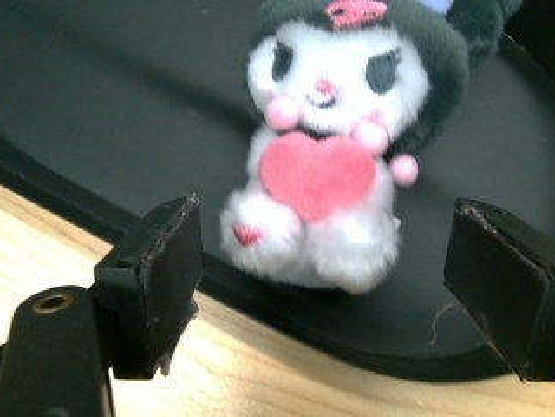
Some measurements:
Question: Report the depth value at pixel (503, 313). No need to be exact.
Answer: 8 centimetres.

Question: Which is the far one, the plush toy located at (330, 148) or the tray located at (58, 113)?
Answer: The tray.

Question: I'm checking: pixel (526, 219) further than 10 centimetres from the camera?
Answer: Yep.

Question: Are the camera and pixel (554, 372) separated by more than 4 centimetres?
Answer: Yep.

Question: How much distance separates the camera from pixel (465, 115)? No need to be exact.
Answer: 15 centimetres.

Question: what is distance between the tray located at (58, 113) and pixel (467, 152)
No need to be exact.
Answer: 17 centimetres.

